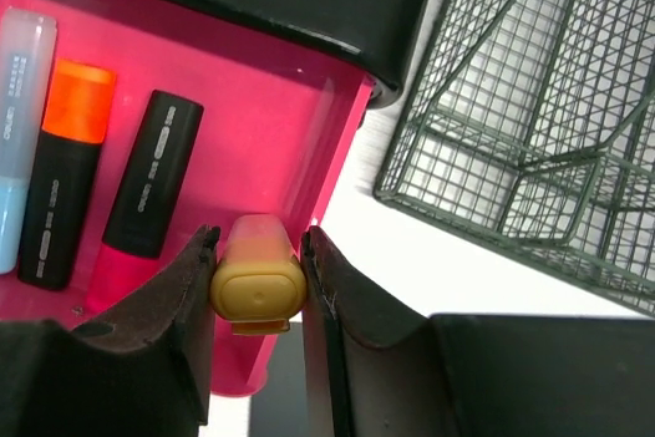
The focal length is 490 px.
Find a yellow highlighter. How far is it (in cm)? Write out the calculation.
Position in the image: (257, 279)
Edges: (213, 275), (304, 275)
Apparent size = 304 - 213 = 91 px
Physical size ≈ 2.1 cm
Distance from the camera = focal length × physical size / apparent size = 490 × 2.1 / 91 = 11.3 cm
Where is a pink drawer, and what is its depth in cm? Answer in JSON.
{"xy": [275, 123], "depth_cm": 21.9}
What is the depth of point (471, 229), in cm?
34.9
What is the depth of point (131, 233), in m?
0.211
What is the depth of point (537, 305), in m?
0.350
